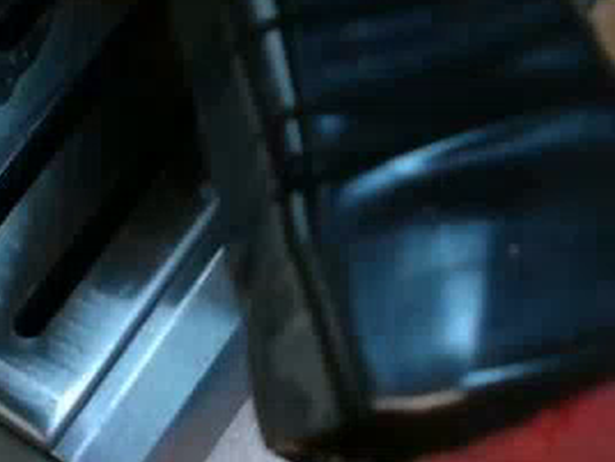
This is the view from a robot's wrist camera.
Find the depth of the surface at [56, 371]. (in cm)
21.3
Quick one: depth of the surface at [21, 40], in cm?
22.7
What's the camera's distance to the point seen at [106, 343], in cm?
21.7
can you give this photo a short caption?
a blurry close-up of a glossy black object beside a silvery metal surface.
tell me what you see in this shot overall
it's a dark, blurry close-up. a shiny black object with a ridged edge fills much of the right side, and a brushed metal surface with a long dark slot sits on the left. some red shows at the lower right.
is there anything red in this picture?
yes, there's a patch of red in the bottom right corner.
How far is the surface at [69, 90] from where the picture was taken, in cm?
22.7
